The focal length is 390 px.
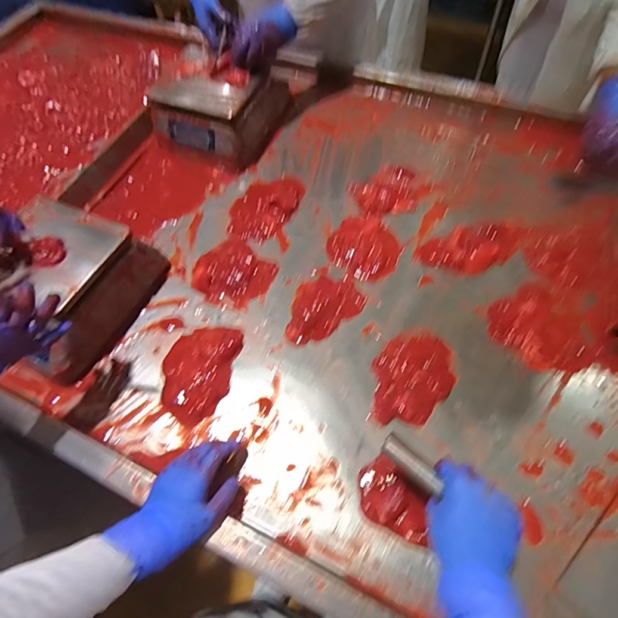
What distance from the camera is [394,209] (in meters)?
0.803

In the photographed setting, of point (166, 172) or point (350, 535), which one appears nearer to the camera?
point (350, 535)

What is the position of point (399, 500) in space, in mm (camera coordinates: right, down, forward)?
(122, 257, 526)

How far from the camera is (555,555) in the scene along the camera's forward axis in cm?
50.7

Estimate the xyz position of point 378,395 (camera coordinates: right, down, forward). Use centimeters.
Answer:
(10.8, 13.5, 60.8)

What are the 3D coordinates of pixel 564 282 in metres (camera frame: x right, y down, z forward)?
(0.456, -0.047, 0.698)

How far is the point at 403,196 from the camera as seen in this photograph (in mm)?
809

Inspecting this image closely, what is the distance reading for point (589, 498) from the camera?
53.4cm

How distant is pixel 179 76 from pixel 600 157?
892 mm

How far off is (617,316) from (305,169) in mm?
665

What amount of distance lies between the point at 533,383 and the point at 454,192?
0.413m

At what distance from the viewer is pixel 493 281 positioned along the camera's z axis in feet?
2.338

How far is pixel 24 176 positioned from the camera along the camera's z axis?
2.968 ft

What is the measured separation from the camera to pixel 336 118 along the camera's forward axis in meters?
0.930

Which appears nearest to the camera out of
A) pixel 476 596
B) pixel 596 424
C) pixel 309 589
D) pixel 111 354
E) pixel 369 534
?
pixel 476 596

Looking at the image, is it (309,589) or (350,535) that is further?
(350,535)

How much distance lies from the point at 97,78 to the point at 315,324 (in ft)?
3.175

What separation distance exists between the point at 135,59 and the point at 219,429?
110.5 cm

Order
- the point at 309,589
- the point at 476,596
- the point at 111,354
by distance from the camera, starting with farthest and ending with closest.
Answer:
the point at 111,354, the point at 309,589, the point at 476,596

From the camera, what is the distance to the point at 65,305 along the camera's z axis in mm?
600

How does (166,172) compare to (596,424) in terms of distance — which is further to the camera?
(166,172)

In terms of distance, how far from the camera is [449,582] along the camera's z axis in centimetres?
36.1

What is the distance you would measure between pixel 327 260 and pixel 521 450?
44.8cm
